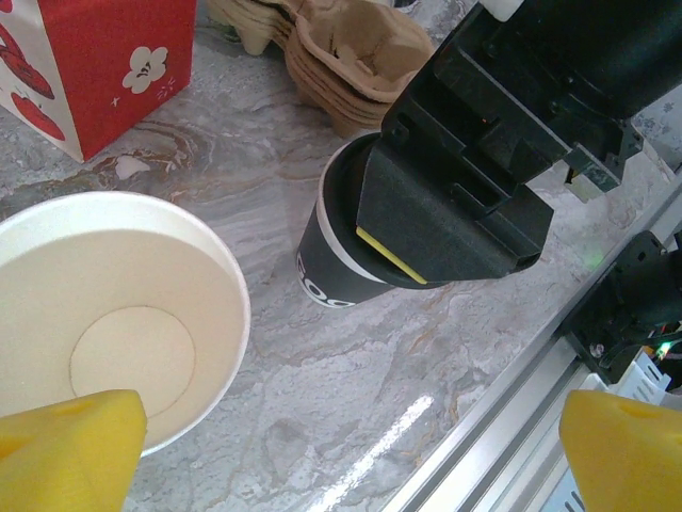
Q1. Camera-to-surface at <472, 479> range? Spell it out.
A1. Thirty-one centimetres.

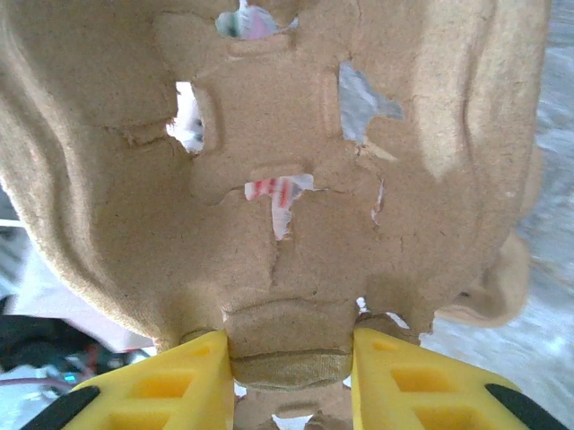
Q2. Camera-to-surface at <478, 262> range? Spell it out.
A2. Eight centimetres.

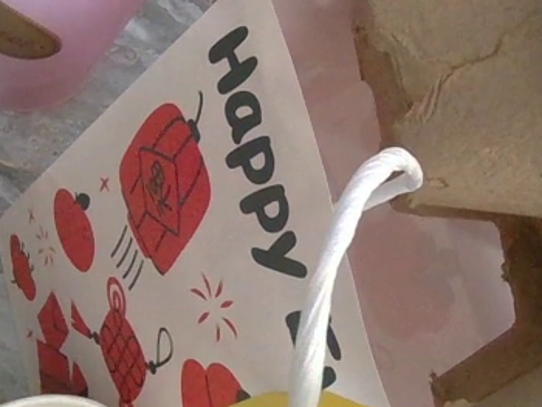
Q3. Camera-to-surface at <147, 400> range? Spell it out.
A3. Twenty-four centimetres.

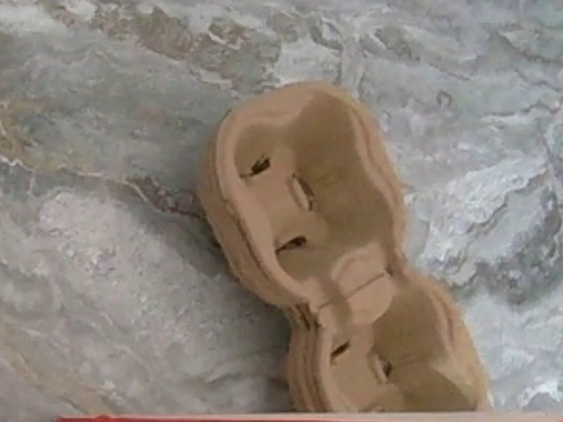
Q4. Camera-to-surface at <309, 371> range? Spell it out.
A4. Thirty-six centimetres.

